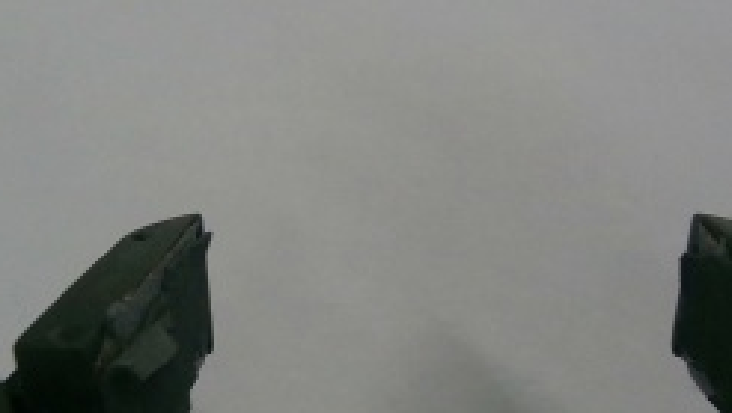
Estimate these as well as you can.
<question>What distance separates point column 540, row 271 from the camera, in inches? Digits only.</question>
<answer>6.0</answer>
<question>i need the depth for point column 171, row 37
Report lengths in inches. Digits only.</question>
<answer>7.9</answer>
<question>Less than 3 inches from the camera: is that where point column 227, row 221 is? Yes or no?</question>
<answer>No.</answer>
